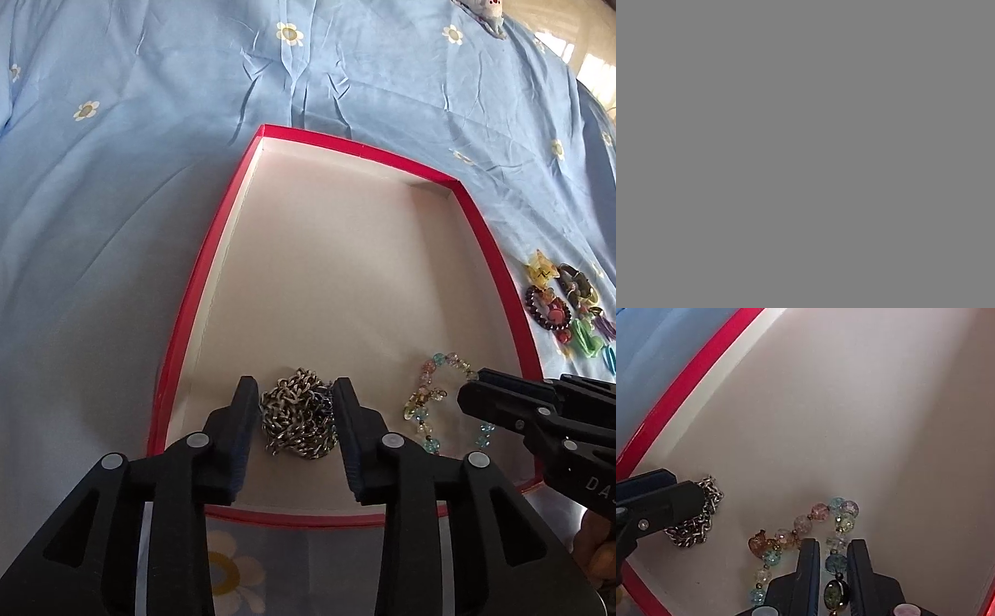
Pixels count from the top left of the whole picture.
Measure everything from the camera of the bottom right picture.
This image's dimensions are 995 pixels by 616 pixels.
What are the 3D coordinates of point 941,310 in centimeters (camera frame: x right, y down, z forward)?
(8.8, -10.0, 19.1)

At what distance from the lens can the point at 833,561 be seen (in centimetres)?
12.6

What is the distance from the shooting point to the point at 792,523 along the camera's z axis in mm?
153

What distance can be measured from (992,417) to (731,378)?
6.85 inches

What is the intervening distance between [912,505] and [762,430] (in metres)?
0.098

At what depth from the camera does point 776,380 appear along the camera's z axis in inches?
8.35

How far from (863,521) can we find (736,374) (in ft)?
0.489

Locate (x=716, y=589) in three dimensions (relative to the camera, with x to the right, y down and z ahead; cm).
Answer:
(-4.3, 6.1, 15.0)

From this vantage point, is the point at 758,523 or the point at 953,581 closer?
the point at 953,581

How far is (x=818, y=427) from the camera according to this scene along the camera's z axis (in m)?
0.178

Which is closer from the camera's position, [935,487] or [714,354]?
[935,487]

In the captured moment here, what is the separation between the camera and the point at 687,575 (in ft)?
0.526

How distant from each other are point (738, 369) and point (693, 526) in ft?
0.399

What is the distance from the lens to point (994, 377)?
14.9 cm

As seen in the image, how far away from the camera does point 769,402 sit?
0.204 m

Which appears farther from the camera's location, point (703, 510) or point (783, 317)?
point (783, 317)

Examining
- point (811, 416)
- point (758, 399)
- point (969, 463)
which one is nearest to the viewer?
point (969, 463)

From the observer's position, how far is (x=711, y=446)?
0.202m

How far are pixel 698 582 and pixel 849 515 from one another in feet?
0.271

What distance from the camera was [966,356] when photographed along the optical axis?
0.164 m

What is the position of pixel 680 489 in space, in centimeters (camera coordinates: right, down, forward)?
(-6.0, 1.3, 15.4)

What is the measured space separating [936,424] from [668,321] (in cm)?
38.1

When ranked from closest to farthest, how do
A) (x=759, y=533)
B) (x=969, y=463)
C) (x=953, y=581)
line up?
1. (x=953, y=581)
2. (x=969, y=463)
3. (x=759, y=533)
